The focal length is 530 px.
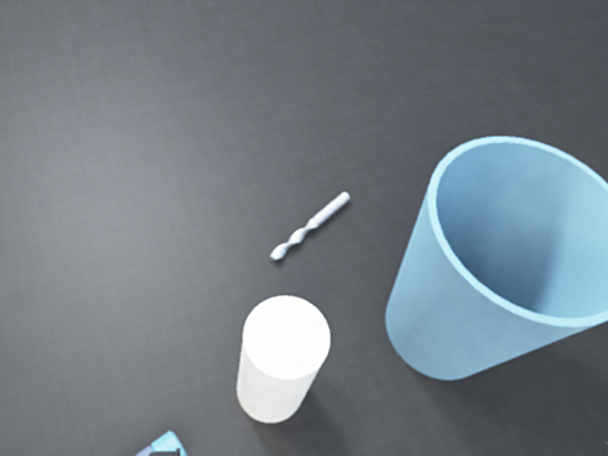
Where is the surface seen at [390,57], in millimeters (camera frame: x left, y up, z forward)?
(-67, 132, 412)

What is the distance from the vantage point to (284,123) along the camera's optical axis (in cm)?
35.9

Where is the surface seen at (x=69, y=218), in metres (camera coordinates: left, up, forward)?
(0.132, 0.005, 0.297)

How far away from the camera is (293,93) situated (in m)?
0.375

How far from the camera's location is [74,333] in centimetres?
26.3

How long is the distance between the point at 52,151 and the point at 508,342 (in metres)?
0.273

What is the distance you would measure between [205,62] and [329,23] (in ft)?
0.364

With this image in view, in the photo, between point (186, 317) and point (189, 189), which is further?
point (189, 189)

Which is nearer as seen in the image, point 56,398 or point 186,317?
point 56,398

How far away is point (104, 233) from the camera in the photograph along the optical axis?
29.5 centimetres

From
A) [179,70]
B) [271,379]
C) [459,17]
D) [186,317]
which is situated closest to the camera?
[271,379]

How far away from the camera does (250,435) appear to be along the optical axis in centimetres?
24.9

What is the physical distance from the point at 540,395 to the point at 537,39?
1.021 ft

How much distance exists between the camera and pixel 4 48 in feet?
1.177

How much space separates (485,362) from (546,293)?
0.047 metres

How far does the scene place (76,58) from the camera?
0.363 meters

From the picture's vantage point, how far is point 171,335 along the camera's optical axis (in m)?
0.270
